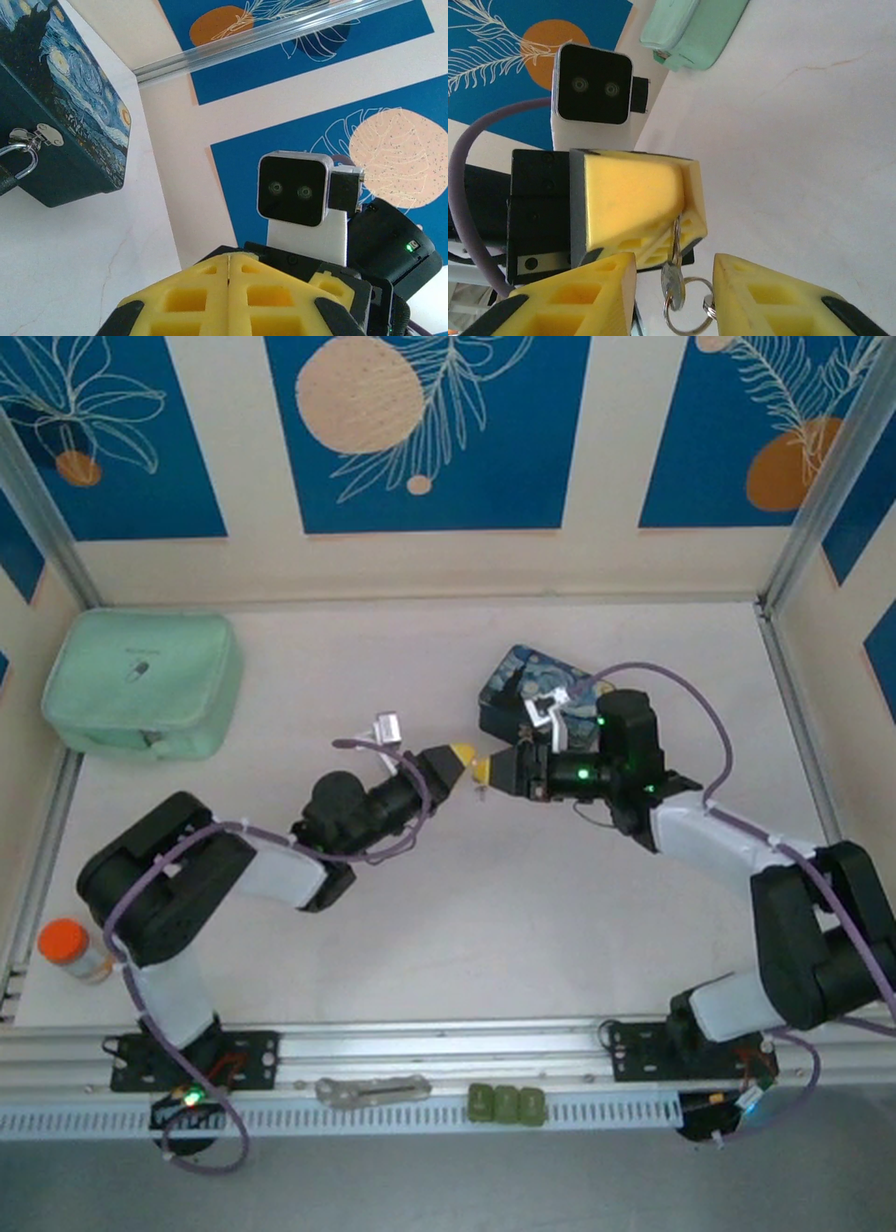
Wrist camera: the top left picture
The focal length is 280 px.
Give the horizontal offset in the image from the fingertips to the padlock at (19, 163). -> Left by 163 millimeters.
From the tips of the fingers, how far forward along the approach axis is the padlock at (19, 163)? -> 121 millimeters.
